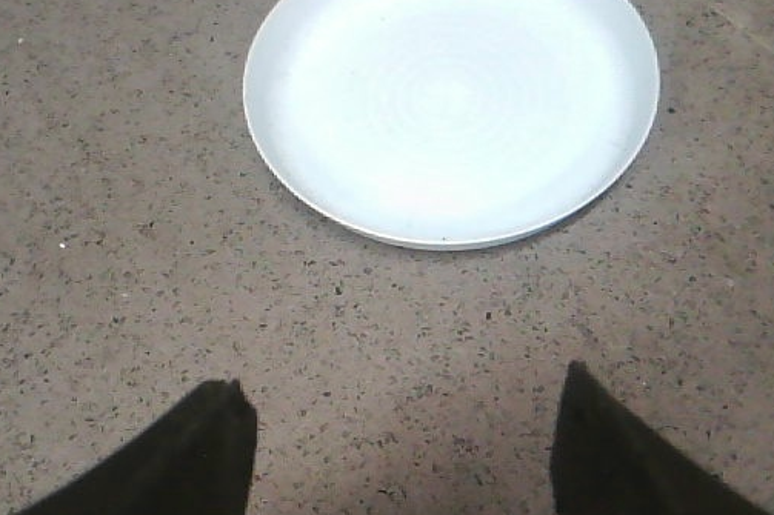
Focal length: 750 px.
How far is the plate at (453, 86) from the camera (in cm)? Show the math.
Real size ≈ 18.2 cm
Edges: (243, 89), (657, 89)
Apparent size = 657 − 243 = 414 px
Distance from the camera = focal length × real size / apparent size = 750 × 18.2 / 414 = 33.0 cm
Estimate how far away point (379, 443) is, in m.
0.28
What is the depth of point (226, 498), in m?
0.11
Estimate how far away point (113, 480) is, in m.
0.08
